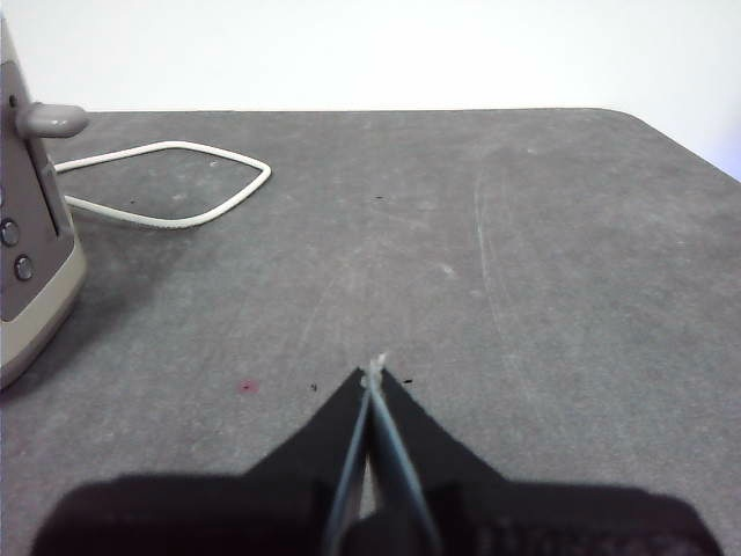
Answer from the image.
Input: I need the approach-axis distance from the fingertips to the button at pixel (24,266).
Output: around 14cm
Input: Can you see if the button at pixel (24,266) is left of the fingertips? True or false?
Output: true
